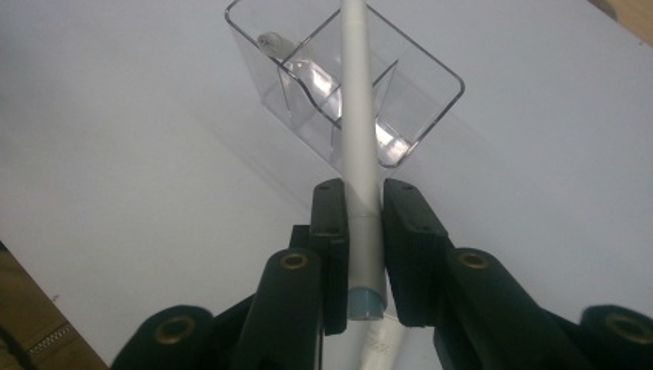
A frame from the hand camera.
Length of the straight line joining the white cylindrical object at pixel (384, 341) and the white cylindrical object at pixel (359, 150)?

That's roughly 0.159 m.

